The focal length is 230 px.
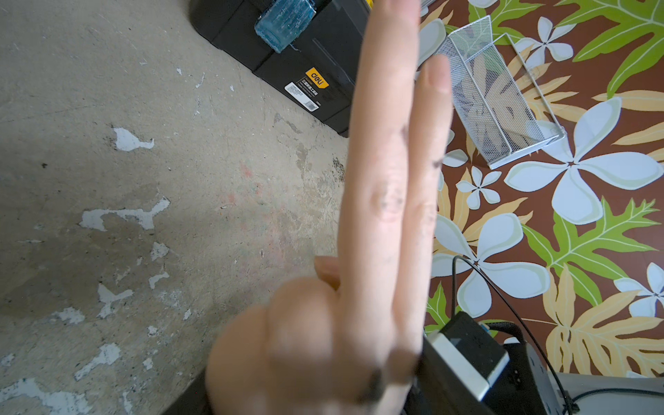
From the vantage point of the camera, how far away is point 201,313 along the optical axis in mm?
221

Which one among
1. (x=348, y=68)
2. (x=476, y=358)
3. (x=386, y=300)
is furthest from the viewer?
(x=348, y=68)

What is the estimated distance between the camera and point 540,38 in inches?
20.14

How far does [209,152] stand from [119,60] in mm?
109

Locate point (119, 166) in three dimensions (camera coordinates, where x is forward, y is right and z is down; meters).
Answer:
(0.201, -0.182, -0.030)

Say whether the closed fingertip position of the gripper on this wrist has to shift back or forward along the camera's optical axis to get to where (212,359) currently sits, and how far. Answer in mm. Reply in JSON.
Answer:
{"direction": "back", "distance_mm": 29}

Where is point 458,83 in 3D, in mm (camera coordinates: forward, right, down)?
(580, 322, -280)

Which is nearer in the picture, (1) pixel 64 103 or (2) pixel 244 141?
(1) pixel 64 103

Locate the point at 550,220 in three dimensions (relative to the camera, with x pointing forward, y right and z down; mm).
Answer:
(514, 490, 35)

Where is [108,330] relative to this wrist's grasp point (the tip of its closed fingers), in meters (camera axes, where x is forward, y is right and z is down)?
(0.073, -0.160, 0.035)

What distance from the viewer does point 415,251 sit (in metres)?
0.068

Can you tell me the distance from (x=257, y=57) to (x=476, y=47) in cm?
52.0

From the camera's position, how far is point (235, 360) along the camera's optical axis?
0.062 metres

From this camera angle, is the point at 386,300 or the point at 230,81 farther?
the point at 230,81

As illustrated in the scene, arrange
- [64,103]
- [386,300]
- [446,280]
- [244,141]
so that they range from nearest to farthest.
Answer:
[386,300]
[64,103]
[244,141]
[446,280]

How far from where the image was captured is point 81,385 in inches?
5.96

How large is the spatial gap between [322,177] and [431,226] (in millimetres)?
404

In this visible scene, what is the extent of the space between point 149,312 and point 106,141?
0.461ft

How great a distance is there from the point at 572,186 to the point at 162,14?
76.9 cm

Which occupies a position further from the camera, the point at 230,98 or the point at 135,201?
the point at 230,98

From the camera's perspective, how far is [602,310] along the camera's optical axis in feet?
1.555

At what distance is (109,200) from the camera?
0.622 ft

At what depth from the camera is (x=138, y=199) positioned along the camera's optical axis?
206 millimetres

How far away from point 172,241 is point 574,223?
72.2 cm

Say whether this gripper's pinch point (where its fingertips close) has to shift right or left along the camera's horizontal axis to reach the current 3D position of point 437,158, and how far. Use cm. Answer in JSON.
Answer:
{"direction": "right", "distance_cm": 3.2}

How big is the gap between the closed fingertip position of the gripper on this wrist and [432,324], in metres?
0.700

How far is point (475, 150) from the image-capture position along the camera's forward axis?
23.16 inches
